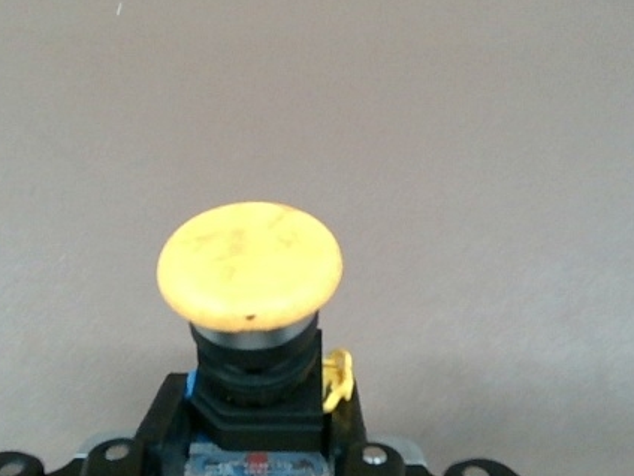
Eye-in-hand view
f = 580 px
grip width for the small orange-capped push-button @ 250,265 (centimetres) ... 3.8
